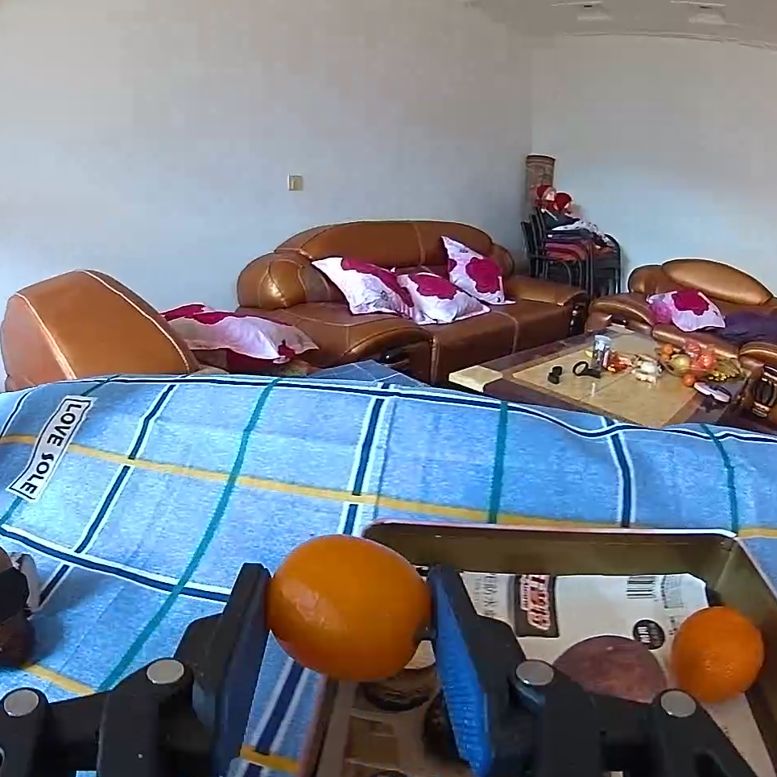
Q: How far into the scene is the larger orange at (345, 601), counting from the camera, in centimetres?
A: 10.5 cm
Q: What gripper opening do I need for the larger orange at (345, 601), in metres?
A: 0.037 m
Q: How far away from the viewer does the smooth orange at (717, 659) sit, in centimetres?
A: 15.0 cm
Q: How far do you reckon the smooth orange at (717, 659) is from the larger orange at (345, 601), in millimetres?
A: 171 mm
